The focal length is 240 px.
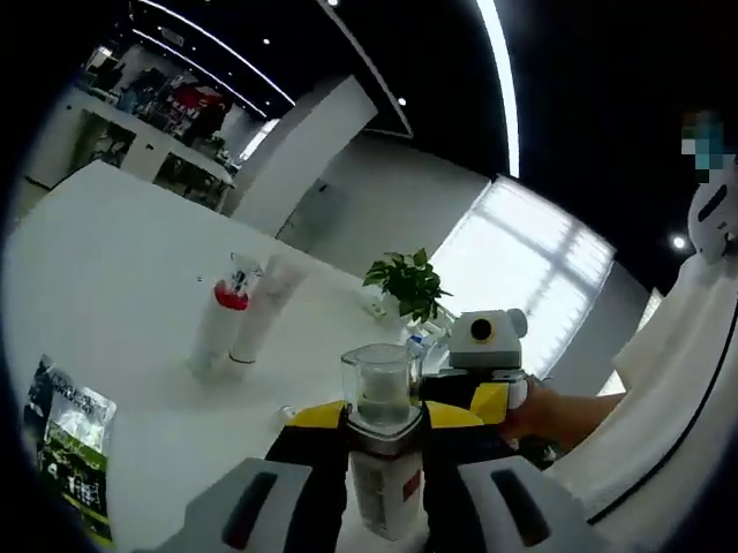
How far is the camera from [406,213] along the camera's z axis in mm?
2759

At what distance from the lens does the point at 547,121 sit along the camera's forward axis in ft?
4.41

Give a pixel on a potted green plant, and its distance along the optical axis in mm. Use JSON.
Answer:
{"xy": [407, 282], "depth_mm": 1040}

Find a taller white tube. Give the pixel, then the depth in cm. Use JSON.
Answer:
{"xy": [263, 311], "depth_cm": 27.1}

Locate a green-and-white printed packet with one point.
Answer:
[75, 455]

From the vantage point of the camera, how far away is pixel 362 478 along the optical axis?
97mm

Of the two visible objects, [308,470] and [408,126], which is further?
[408,126]

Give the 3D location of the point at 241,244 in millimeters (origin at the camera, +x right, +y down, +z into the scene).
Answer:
(-474, -163, 731)

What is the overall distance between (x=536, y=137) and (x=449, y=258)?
63.55 inches

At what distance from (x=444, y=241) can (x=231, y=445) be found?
8.490ft

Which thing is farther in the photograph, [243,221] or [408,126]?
[408,126]

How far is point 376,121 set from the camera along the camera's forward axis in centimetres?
293.1

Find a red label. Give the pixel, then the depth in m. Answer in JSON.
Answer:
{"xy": [411, 485], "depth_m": 0.097}

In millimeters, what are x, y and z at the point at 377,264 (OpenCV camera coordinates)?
(-11, -133, 1168)

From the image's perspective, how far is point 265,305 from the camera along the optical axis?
0.882ft

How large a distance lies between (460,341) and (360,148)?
3786 millimetres

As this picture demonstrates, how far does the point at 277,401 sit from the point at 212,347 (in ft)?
0.43

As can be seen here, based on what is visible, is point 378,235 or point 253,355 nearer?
point 253,355

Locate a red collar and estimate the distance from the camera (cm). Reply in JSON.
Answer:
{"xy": [232, 301], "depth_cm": 22.1}

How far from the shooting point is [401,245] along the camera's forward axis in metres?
2.71

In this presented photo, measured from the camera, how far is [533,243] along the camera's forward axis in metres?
2.14

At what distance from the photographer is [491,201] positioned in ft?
7.87
